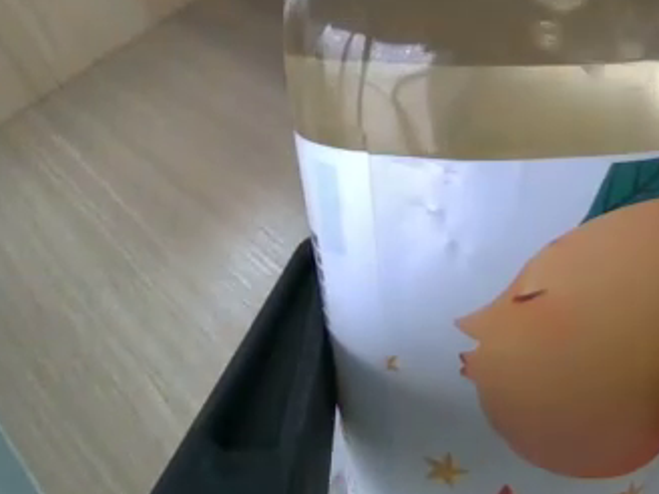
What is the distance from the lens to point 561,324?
3.13 inches

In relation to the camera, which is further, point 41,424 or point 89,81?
point 89,81

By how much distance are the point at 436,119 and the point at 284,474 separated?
44 mm

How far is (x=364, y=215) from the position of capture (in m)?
0.083

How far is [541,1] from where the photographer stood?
0.069m

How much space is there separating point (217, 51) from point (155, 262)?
0.728 feet

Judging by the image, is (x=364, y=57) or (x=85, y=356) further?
(x=85, y=356)

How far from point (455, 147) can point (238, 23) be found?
0.550 metres

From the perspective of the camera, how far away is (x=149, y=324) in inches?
15.34

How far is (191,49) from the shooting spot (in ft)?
1.886

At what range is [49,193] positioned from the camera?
0.490m

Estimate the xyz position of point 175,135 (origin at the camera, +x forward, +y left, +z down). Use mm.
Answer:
(501, 107, -80)

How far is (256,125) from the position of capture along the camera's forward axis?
489 mm

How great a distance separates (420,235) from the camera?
7.9cm

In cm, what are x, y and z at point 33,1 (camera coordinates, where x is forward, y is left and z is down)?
(51.8, 20.7, -17.6)

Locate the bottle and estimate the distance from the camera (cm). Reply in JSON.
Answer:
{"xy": [517, 324], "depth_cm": 8.0}

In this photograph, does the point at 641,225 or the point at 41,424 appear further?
the point at 41,424
